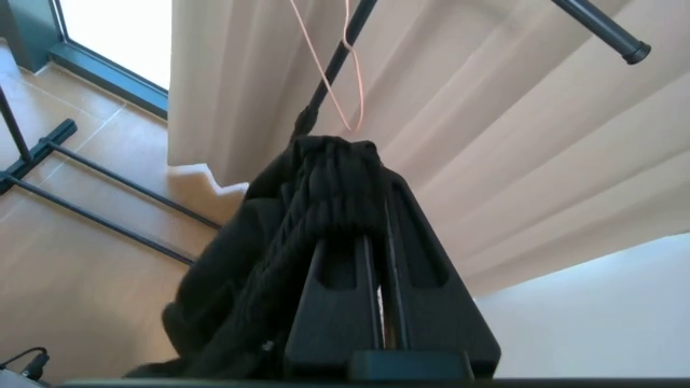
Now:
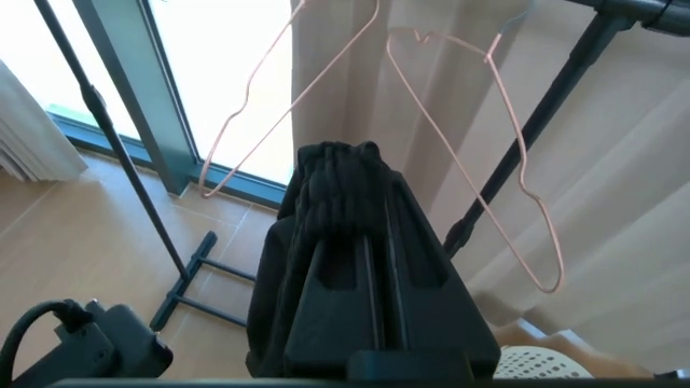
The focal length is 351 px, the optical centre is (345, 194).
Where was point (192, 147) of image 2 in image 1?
[59, 21]
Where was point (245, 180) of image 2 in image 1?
[121, 75]
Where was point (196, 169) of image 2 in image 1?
[62, 49]
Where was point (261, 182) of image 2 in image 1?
[140, 81]
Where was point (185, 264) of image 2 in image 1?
[30, 146]
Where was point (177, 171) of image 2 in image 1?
[34, 45]
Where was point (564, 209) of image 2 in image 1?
[409, 141]
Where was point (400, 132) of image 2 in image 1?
[283, 37]
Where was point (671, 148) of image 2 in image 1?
[485, 95]
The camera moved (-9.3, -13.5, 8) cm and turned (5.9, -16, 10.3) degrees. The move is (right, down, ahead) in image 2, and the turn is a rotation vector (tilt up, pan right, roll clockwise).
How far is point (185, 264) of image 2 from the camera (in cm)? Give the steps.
In image 1: (30, 146)
Lens distortion: too large to triangulate
Estimated depth ≈ 136.6 cm
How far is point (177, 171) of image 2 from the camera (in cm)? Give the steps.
In image 1: (34, 45)
Lens distortion: too large to triangulate
Estimated depth ≈ 147.8 cm
